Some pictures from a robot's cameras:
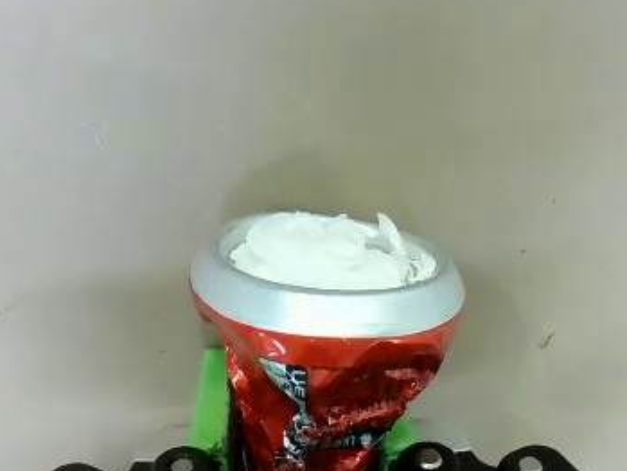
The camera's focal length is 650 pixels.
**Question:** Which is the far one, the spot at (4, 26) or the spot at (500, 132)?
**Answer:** Looking at the spot at (4, 26) and the spot at (500, 132), the one further back is the spot at (500, 132).

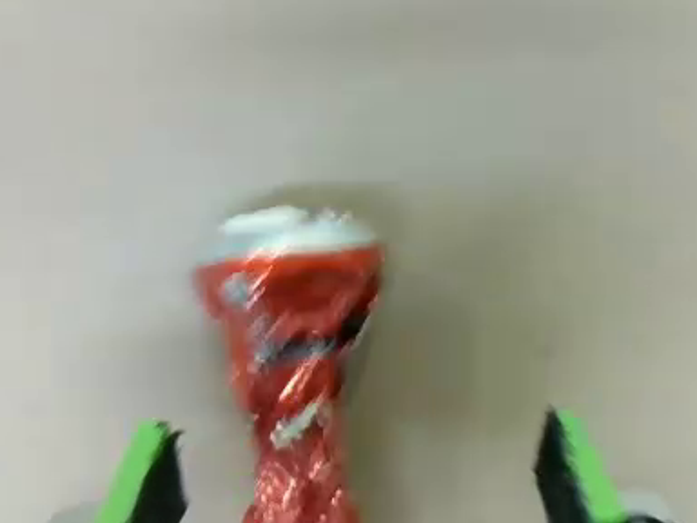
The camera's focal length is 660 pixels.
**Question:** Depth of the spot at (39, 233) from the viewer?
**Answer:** The scene depth at the spot at (39, 233) is 201 millimeters.

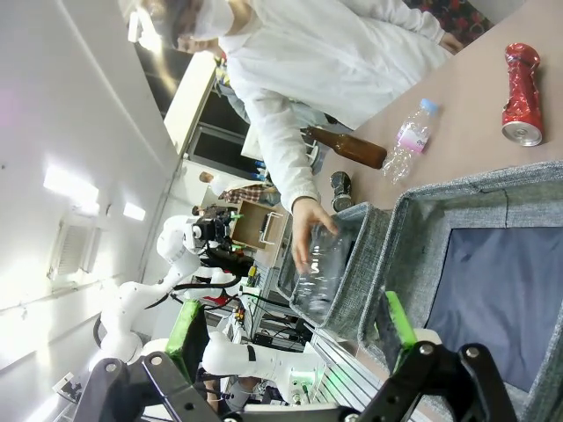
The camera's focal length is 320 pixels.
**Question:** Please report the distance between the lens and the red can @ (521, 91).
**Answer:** The camera is separated from the red can @ (521, 91) by 270 millimeters.

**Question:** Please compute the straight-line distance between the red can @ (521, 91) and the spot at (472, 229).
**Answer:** The red can @ (521, 91) and the spot at (472, 229) sit about 182 millimeters from each other.

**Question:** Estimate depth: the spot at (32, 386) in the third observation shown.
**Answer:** The depth of the spot at (32, 386) in the third observation shown is 1911 millimeters.

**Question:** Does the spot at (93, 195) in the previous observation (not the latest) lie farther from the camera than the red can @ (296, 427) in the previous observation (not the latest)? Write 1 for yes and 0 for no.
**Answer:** 1

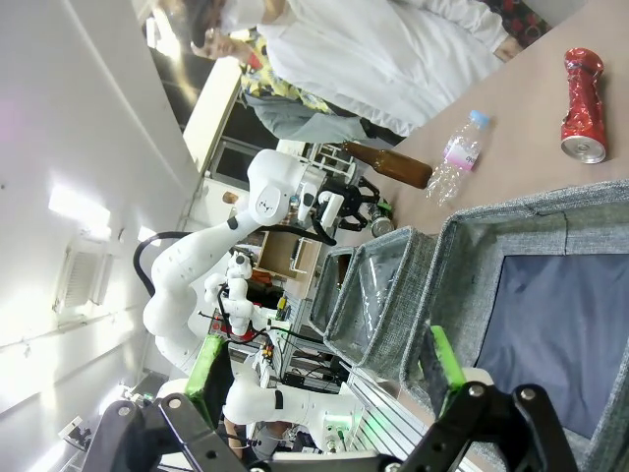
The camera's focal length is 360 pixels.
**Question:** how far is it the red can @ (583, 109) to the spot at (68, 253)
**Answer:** The segment joining the red can @ (583, 109) and the spot at (68, 253) has a length of 2974 millimeters.

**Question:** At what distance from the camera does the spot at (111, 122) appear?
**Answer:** The distance from the camera to the spot at (111, 122) is 2447 millimeters.

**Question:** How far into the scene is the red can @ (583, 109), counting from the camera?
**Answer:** The red can @ (583, 109) sits 268 millimeters from the camera.

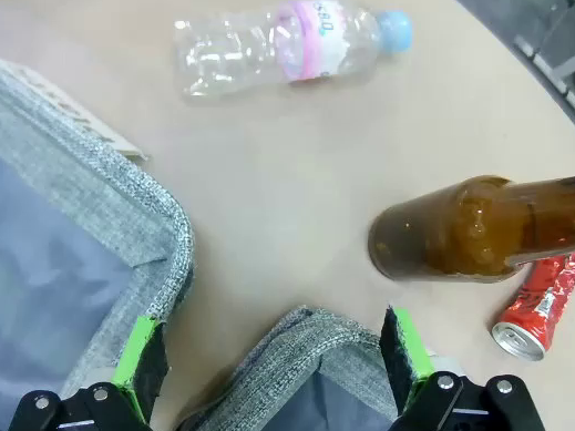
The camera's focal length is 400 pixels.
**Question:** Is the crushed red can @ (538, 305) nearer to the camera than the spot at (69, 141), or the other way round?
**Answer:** In this photo, of the spot at (69, 141) and the crushed red can @ (538, 305), the one closer to the camera is the spot at (69, 141).

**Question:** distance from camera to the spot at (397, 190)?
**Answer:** From where the picture was taken, the spot at (397, 190) is about 293 millimeters away.

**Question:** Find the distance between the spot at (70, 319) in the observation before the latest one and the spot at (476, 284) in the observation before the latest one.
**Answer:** The straight-line distance between the spot at (70, 319) in the observation before the latest one and the spot at (476, 284) in the observation before the latest one is 3133 millimeters.

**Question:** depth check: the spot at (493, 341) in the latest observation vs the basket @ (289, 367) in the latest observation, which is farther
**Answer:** Between the spot at (493, 341) in the latest observation and the basket @ (289, 367) in the latest observation, the more distant from the lens is the spot at (493, 341) in the latest observation.

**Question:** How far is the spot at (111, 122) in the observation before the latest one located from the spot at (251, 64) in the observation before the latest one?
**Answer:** Measured point to point, the spot at (111, 122) in the observation before the latest one and the spot at (251, 64) in the observation before the latest one are 1836 millimeters apart.

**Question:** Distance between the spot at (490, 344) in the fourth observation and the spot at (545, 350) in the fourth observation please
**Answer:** As the crow flies, the spot at (490, 344) in the fourth observation to the spot at (545, 350) in the fourth observation is 88 millimeters.

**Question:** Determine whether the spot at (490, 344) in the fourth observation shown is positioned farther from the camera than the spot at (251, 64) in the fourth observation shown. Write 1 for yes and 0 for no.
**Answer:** 0

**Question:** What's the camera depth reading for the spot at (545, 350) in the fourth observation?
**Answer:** The spot at (545, 350) in the fourth observation appears at a camera distance of 290 millimeters.

